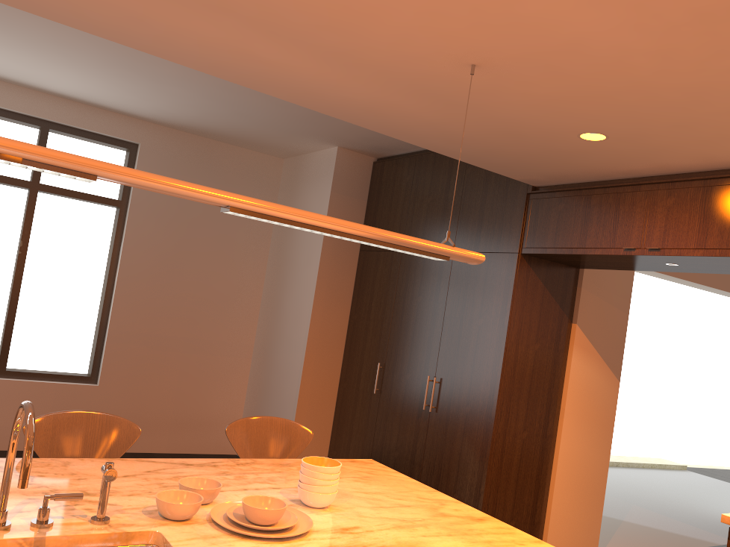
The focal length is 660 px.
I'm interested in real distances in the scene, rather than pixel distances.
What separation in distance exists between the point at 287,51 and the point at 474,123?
3.40ft

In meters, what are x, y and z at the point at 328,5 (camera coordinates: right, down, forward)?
(-0.12, -0.90, 2.24)

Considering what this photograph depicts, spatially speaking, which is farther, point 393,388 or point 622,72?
point 393,388

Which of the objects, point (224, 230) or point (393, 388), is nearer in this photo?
point (393, 388)

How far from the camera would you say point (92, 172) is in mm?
1760

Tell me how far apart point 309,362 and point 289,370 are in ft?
0.89

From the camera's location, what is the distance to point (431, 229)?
522cm

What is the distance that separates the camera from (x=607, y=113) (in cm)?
285

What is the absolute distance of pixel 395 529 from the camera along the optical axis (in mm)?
2123

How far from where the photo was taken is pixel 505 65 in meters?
2.51

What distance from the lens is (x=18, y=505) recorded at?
1832mm

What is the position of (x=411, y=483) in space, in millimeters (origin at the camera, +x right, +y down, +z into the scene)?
(194, 874, 2741)

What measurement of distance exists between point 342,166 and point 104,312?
250 cm

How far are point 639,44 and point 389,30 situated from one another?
2.76 feet

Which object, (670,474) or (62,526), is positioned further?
(670,474)

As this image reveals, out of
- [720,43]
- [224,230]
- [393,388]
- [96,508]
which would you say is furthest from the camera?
[224,230]

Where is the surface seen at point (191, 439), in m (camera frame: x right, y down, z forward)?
(-1.66, 1.58, 6.32)

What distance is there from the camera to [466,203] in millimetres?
4919

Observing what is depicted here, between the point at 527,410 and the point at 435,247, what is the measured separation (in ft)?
8.21

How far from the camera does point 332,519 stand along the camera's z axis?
2.12 m

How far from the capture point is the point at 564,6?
200 centimetres

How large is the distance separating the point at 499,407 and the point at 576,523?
1211 mm

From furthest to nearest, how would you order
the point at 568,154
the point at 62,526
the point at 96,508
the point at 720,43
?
the point at 568,154
the point at 720,43
the point at 96,508
the point at 62,526
